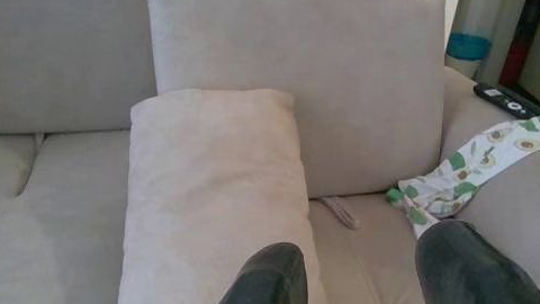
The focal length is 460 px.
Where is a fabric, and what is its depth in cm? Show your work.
Position in the image: (369, 94)
Opposite edges: (159, 84), (441, 97)
Apparent size = √((441 - 159)² + (97 - 84)²) = 282 px
Physical size ≈ 55.5 cm
Depth = focal length × physical size / apparent size = 460 × 55.5 / 282 = 90.5 cm
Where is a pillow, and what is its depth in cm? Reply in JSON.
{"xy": [217, 184], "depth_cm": 64.2}
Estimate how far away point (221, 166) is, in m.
0.662
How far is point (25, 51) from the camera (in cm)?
97.9
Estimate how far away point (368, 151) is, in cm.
93.3
